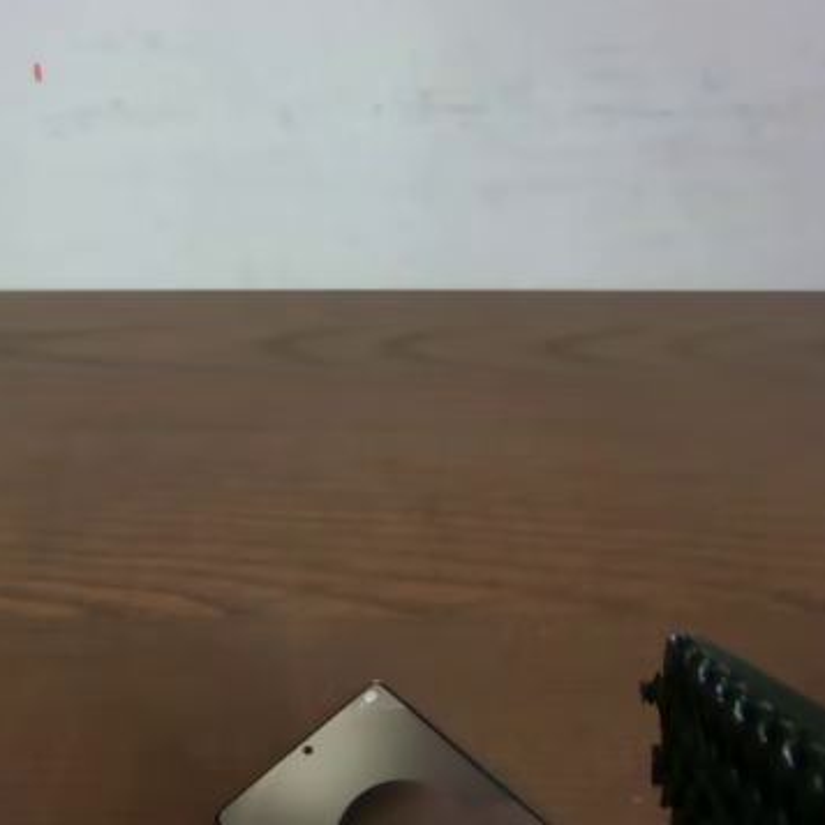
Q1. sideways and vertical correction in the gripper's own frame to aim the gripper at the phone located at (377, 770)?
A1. 1.6 centimetres right, 14.5 centimetres down

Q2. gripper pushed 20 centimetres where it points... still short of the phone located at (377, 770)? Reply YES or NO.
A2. NO

